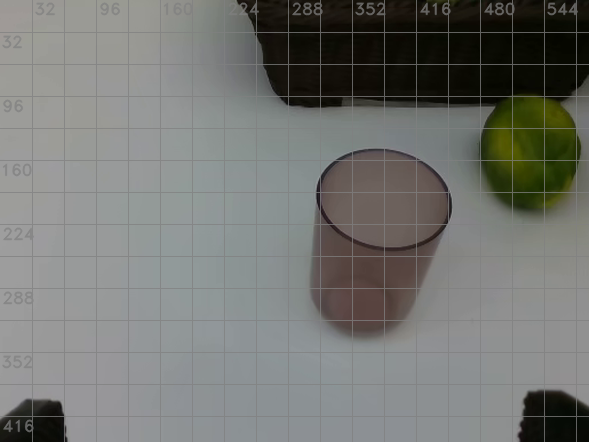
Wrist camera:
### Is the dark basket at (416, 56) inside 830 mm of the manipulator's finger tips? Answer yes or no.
yes

